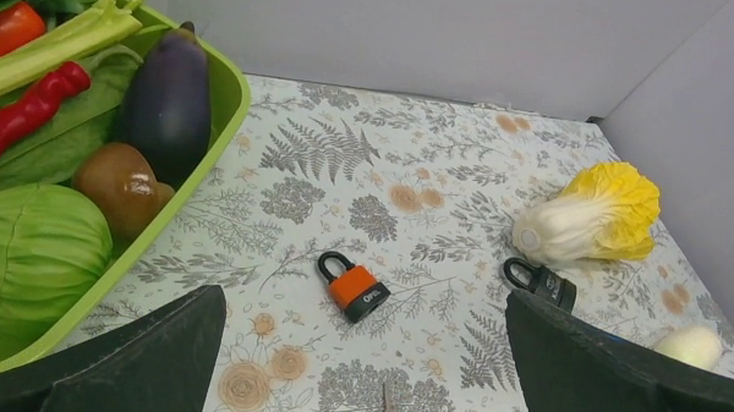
Reading the picture like a line of English text, which of the orange OPEL padlock seen at (357, 291) or the black padlock seen at (544, 284) would you reach first?
the orange OPEL padlock
In the camera image, with column numbers increasing leftward, does the black padlock seen at (544, 284) have a smaller or larger column number than the gripper?
smaller
